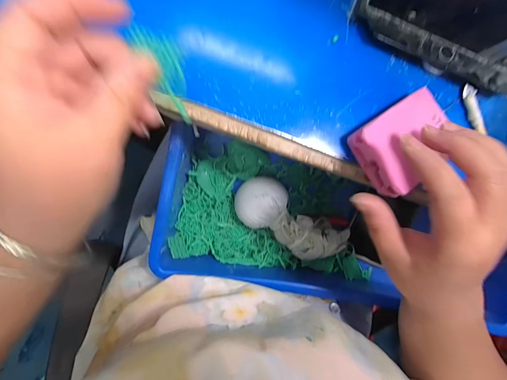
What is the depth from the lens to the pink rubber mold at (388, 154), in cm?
21.9
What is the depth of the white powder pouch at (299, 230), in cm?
34.7
